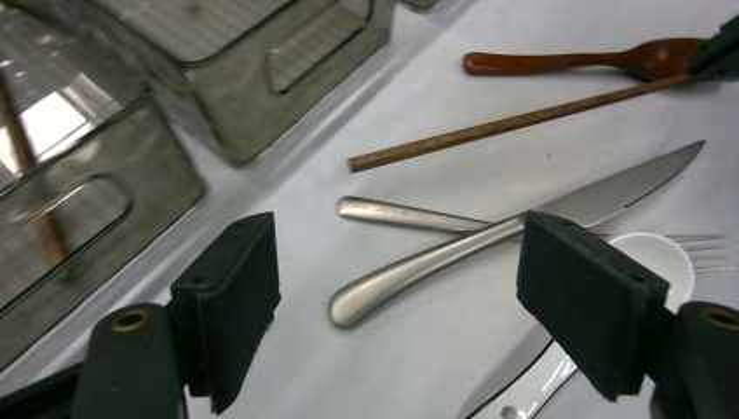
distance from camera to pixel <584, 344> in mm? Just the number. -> 78
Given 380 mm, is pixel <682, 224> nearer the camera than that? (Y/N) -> Y
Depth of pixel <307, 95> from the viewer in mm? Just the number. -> 222
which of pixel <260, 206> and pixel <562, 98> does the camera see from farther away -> pixel <562, 98>
